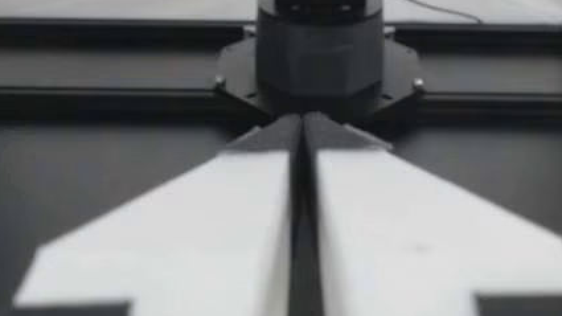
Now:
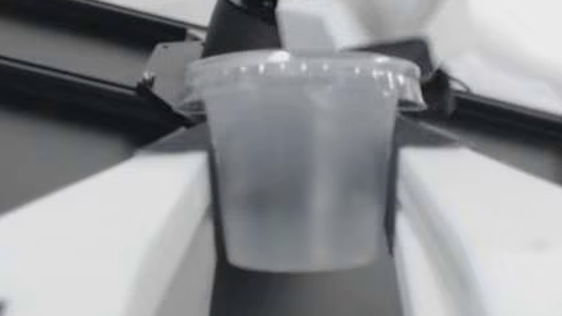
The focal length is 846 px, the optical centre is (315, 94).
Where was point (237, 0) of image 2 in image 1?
[272, 11]
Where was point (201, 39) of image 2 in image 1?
[254, 32]
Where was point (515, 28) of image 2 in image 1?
out of view
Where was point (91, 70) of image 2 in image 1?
[177, 81]
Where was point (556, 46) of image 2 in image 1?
out of view
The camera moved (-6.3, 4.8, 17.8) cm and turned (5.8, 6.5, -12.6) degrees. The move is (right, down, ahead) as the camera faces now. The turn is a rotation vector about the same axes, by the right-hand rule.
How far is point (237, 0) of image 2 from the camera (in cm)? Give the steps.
In image 1: (272, 11)
Lens distortion: small
With the camera's turn undone = (272, 11) rotated by (-5.8, -6.5, 12.6) degrees = (186, 78)
Shift in y = 78 − 0 = 78 px
Pixels from centre = 78 − 94 = -16 px
Depth = (focal length × move down − pixels from centre × move ahead) ÷ shift = (846 × 4.8 − (-16) × 17.8) ÷ 78 = (4060.8 − (-284.8)) ÷ 78 = 4345.6 ÷ 78 = 55.7 cm
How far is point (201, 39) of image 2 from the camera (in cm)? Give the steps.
In image 1: (254, 32)
Lens distortion: small
With the camera's turn undone = (254, 32) rotated by (-5.8, -6.5, 12.6) degrees = (163, 94)
Shift in y = 94 − 39 = 55 px
Pixels from centre = 94 − 94 = 0 px
Depth = (focal length × move down − pixels from centre × move ahead) ÷ shift = (846 × 4.8 − 0 × 17.8) ÷ 55 = (4060.8 − 0) ÷ 55 = 4060.8 ÷ 55 = 73.8 cm
